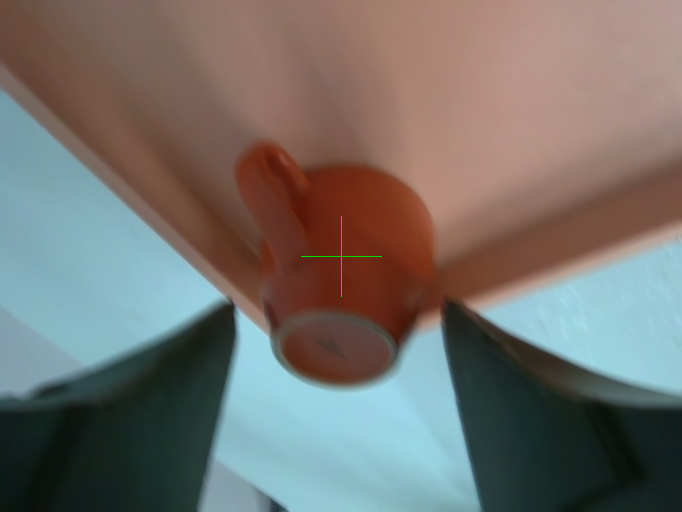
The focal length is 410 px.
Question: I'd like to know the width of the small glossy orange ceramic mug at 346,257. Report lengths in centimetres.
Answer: 6.2 cm

